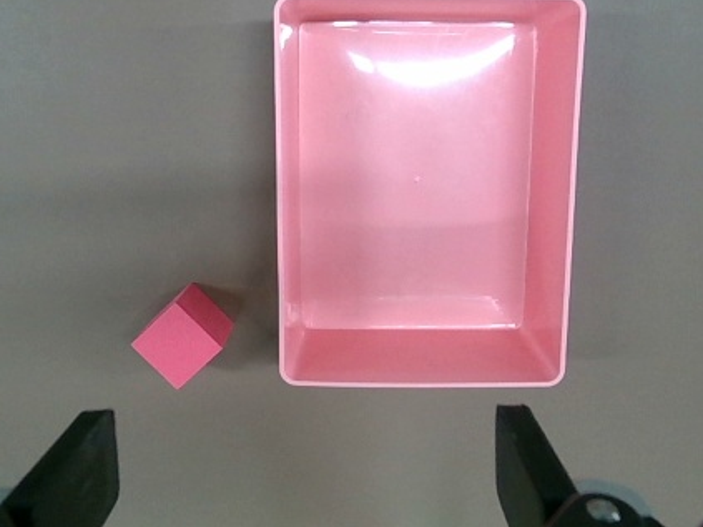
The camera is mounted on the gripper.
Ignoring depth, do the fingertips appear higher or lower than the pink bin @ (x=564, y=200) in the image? The fingertips are lower in the image.
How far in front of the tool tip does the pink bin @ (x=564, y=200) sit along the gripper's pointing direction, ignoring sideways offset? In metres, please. It's 0.362 m.
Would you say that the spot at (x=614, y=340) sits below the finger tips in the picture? No.
